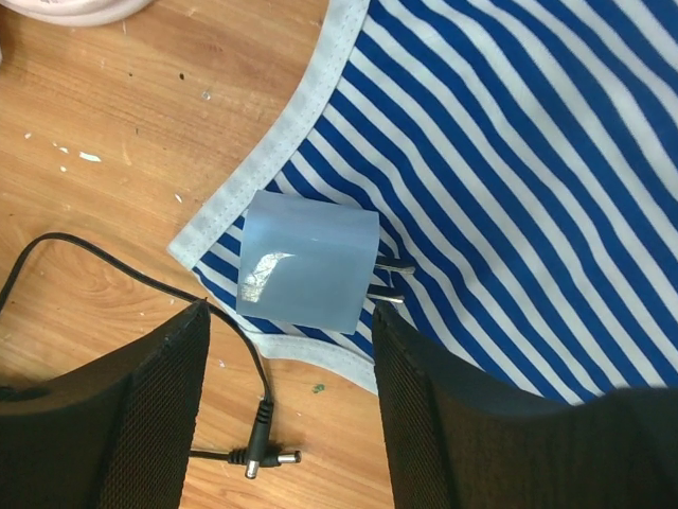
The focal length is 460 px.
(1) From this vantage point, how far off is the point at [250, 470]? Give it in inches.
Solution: About 7.9 in from the camera.
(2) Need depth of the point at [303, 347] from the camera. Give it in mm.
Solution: Around 183 mm.
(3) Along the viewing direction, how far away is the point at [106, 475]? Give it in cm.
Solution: Roughly 7.1 cm from the viewpoint.
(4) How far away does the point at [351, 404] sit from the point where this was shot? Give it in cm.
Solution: I'd say 19.8 cm.
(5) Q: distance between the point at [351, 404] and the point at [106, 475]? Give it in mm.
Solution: They're about 137 mm apart.
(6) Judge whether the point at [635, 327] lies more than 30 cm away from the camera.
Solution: No
